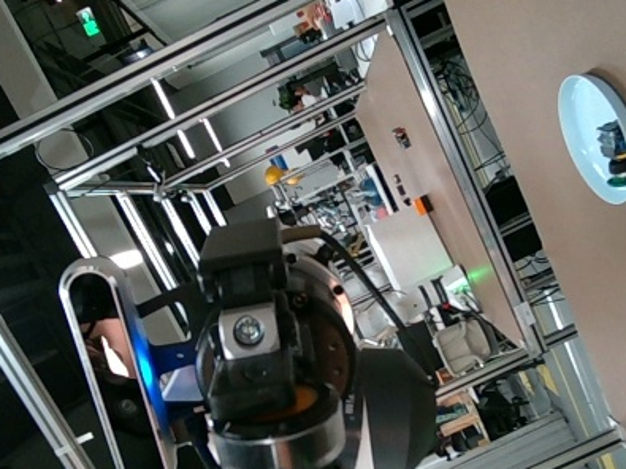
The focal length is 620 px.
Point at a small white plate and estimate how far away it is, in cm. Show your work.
Pixel: (588, 103)
Endpoints: (578, 75), (625, 201)
Size in pixels = sqrt((625 - 578)^2 + (201 - 75)^2) = 134 px
Physical size: about 17.5 cm
Distance = focal length * physical size / size in pixels = 620 * 17.5 / 134 = 81.0 cm
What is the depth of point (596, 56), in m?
0.754
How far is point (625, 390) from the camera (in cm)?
125.8
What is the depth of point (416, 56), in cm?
187.4
